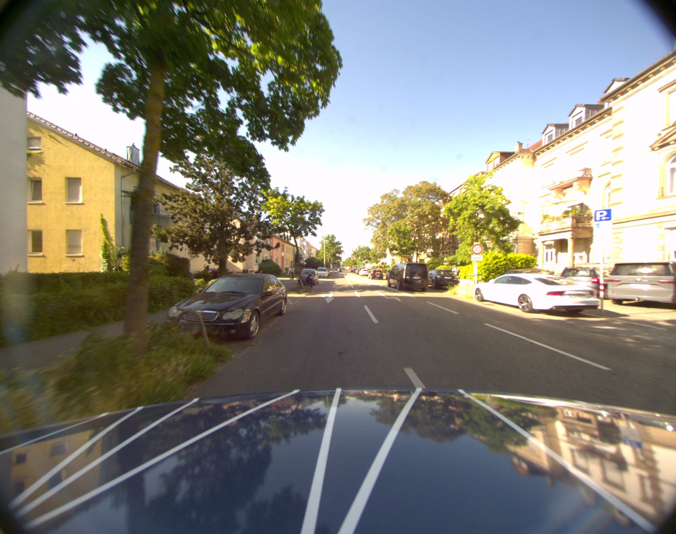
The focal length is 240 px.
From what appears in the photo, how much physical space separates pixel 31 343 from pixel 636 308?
20375 millimetres

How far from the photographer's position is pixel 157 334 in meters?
4.33

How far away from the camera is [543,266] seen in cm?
2080

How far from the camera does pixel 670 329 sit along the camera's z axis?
7.02 meters

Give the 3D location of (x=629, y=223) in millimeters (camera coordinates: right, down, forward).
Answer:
(17918, -2877, 14680)

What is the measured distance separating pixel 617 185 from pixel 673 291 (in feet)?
35.8

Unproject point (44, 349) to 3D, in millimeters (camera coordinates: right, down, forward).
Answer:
(-5834, 1583, 4695)

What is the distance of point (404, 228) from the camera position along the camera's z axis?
30.3 metres

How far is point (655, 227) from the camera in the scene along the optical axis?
44.3ft

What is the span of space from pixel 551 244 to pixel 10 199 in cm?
3518

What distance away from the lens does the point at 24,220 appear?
10159 millimetres

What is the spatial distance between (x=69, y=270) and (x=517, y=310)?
77.8ft

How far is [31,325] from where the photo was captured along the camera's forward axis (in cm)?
488

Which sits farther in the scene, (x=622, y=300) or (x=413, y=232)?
(x=413, y=232)

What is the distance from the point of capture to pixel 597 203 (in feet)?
59.0

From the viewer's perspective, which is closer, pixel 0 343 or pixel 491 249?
pixel 0 343

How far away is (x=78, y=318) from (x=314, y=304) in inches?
293

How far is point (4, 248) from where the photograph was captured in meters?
9.58

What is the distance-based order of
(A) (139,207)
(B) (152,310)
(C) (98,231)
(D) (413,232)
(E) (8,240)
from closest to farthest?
(A) (139,207)
(B) (152,310)
(E) (8,240)
(C) (98,231)
(D) (413,232)

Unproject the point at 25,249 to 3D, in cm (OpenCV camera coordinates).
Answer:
(-1351, -87, 1022)

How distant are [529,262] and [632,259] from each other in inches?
214

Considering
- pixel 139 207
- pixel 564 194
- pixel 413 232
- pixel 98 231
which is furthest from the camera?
pixel 413 232

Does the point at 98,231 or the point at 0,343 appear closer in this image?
the point at 0,343
